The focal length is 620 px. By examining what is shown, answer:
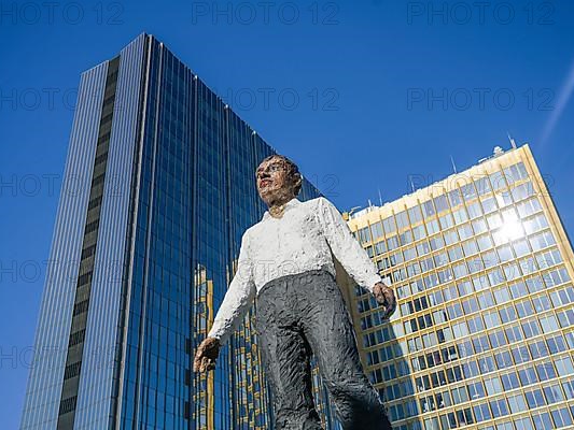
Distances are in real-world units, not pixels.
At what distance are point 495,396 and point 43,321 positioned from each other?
37.7m

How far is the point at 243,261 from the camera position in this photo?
467 cm

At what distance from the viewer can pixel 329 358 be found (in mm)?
3750

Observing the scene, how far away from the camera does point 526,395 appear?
5180 centimetres

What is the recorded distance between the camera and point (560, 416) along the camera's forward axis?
4948 cm

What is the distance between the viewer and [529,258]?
185 ft

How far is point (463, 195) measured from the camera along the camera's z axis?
63300 mm

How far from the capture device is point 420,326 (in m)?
60.7

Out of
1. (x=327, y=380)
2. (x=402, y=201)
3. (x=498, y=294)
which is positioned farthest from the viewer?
(x=402, y=201)

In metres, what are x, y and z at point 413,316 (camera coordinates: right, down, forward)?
(12.65, 10.21, 61.74)

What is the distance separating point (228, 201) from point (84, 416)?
26868 millimetres

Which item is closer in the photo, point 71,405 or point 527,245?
point 71,405

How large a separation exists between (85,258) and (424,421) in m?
33.6

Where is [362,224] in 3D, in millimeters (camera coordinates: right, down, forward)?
(8592, 1043, 70179)

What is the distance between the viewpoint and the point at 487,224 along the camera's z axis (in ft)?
198

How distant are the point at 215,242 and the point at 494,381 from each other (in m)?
27.4

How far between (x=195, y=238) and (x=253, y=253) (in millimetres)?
48512

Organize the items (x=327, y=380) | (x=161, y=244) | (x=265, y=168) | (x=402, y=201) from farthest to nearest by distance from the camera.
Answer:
(x=402, y=201)
(x=161, y=244)
(x=265, y=168)
(x=327, y=380)

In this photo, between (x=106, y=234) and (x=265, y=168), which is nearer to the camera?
(x=265, y=168)

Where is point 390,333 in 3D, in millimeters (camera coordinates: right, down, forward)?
(10619, 12221, 63207)

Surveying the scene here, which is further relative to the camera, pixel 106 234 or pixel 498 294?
pixel 498 294

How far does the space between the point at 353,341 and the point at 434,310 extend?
58.8 meters

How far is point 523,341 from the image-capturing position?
53787mm
